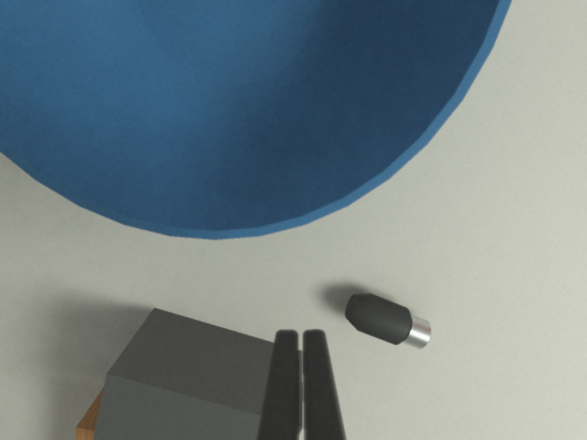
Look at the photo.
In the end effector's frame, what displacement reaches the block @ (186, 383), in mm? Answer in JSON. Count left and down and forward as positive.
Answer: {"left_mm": 46, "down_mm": 46, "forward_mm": 42}
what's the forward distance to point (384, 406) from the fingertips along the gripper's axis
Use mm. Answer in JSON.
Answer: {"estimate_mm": 84}
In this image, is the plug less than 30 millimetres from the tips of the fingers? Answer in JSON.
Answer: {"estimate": false}
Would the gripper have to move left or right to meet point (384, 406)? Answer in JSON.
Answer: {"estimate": "right"}
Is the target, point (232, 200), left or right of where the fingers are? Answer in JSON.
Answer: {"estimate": "left"}
